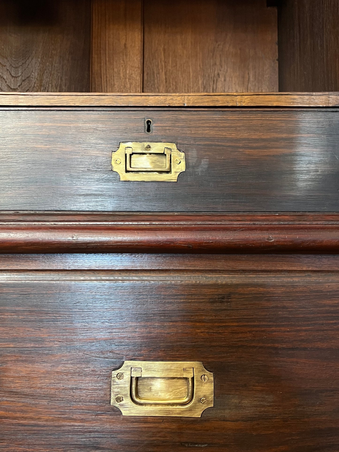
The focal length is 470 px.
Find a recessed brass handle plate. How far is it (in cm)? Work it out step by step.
Location: (162, 388)
Opposite edges: (111, 388), (213, 388)
Apparent span = 213 - 111 = 102 px
Real span ≈ 10.5 cm
Distance = focal length · real span / apparent span = 470 · 10.5 / 102 = 48.4 cm
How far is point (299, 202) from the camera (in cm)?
52.2
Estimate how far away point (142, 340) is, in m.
0.490
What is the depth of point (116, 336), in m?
0.488
